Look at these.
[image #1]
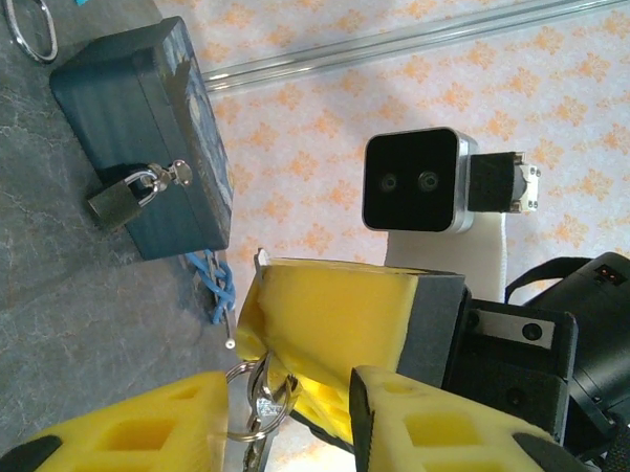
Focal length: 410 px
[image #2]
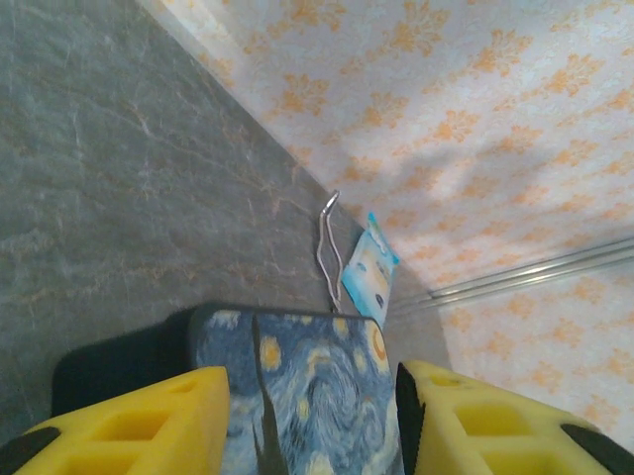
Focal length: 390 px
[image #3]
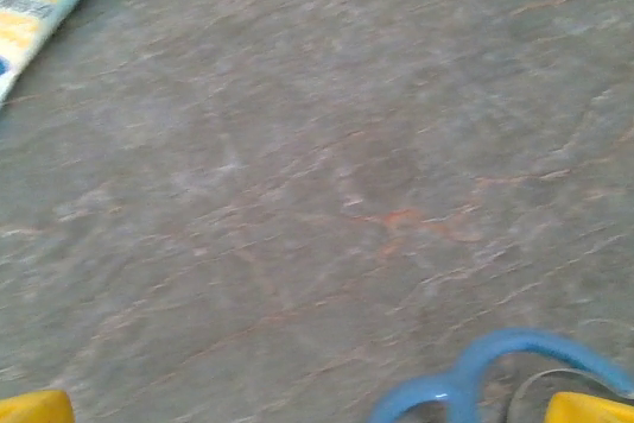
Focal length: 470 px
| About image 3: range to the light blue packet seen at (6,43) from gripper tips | 27.3 cm |
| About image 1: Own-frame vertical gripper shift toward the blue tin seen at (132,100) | Up |
